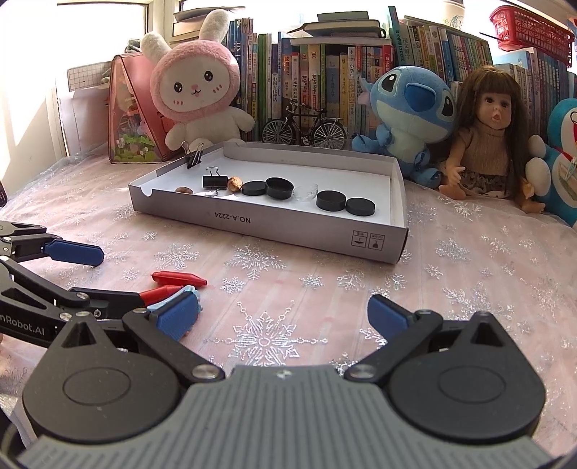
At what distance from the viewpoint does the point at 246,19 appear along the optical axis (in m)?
0.43

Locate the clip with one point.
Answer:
(193, 290)

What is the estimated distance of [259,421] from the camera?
0.135 feet

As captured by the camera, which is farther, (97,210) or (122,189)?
(122,189)

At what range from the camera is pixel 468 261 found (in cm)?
21.4

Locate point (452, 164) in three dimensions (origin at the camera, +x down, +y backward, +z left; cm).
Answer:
(-10.0, -34.6, -25.4)

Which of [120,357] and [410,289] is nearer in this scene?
[120,357]

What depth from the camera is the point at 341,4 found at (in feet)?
1.59

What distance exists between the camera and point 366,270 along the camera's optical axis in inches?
8.31

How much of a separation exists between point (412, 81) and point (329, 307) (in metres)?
0.34

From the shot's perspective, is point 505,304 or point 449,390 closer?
point 449,390

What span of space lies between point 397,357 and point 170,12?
1.09 m

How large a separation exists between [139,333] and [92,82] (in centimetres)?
83.8

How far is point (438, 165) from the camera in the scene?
377 mm

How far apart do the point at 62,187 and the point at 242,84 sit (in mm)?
439

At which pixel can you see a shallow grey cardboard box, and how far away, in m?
[271, 224], 0.234 m

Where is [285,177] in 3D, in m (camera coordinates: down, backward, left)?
(-0.076, -0.384, 0.001)

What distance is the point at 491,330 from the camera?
0.07m

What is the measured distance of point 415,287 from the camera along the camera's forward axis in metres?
0.19
